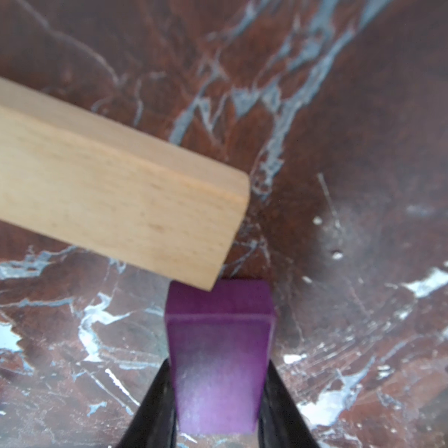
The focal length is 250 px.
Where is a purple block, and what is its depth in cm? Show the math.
Location: (220, 324)
Opposite edges: (170, 358), (268, 355)
Size in the image = sqrt((268 - 170)^2 + (358 - 355)^2) = 98 px
True size ≈ 2.8 cm
Distance = focal length * true size / size in the image = 250 * 2.8 / 98 = 7.1 cm
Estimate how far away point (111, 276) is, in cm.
8.2
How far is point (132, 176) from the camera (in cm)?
4.8
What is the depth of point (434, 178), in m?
0.056
